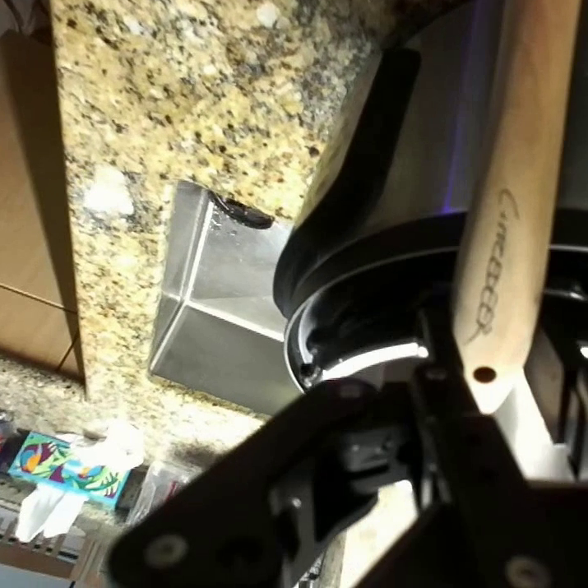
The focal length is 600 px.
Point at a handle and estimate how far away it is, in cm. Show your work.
Position in the image: (502, 260)
Endpoints: (474, 195), (554, 207)
Apparent span = √((554 - 474)² + (207 - 195)²) = 81 px
Real span ≈ 1.9 cm
Distance = focal length × real span / apparent span = 600 × 1.9 / 81 = 14.1 cm
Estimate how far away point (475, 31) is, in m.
0.260
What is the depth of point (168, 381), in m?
0.931
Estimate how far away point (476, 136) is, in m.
0.219
